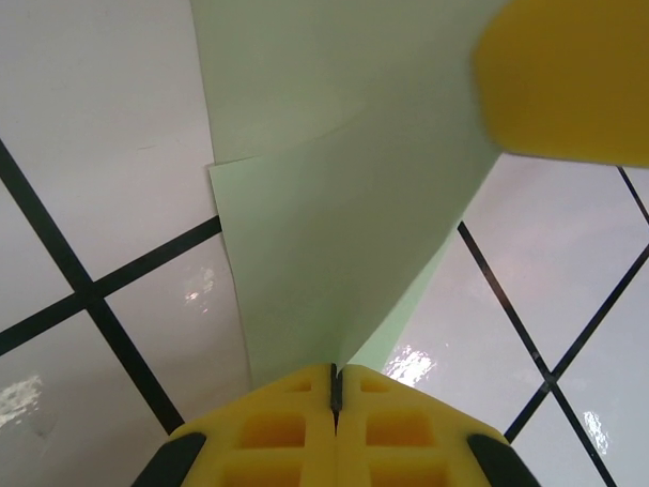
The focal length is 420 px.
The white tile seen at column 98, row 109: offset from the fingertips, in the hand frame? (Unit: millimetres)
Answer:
left by 55, up by 55, forward by 31
